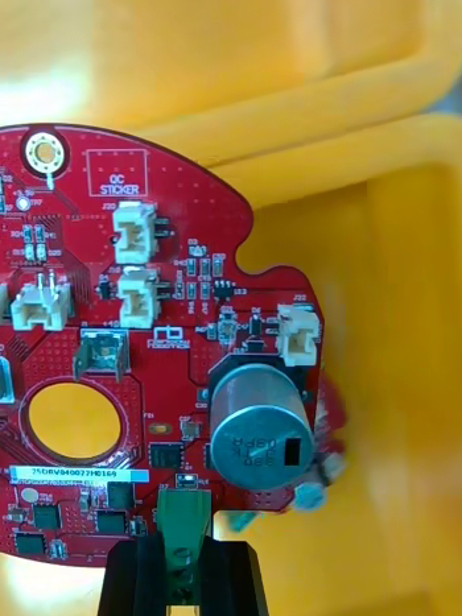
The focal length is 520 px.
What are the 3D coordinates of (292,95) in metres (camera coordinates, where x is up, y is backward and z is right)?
(0.060, -0.149, 0.017)

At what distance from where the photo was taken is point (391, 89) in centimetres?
15.2

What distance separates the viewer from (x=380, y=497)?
26.4 cm

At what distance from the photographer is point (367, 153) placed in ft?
0.510

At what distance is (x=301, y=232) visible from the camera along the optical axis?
22.3 centimetres

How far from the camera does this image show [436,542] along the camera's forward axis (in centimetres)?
25.2

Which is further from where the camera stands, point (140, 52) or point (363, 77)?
point (140, 52)

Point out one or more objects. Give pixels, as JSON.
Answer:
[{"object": "circuit board", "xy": [78, 339]}]

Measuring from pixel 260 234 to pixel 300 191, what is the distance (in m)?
0.066

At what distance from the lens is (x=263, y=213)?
21.9cm

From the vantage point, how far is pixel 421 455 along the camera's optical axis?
242 mm

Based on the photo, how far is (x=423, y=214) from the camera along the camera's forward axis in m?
0.184

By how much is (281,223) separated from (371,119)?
0.073 m

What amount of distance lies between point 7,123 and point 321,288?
0.147 meters

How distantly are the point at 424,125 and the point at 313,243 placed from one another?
0.077 metres

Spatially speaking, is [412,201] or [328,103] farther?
[412,201]

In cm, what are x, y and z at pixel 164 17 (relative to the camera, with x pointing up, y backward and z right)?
(11.1, -19.6, -2.6)

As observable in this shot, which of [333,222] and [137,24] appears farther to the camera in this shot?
[333,222]
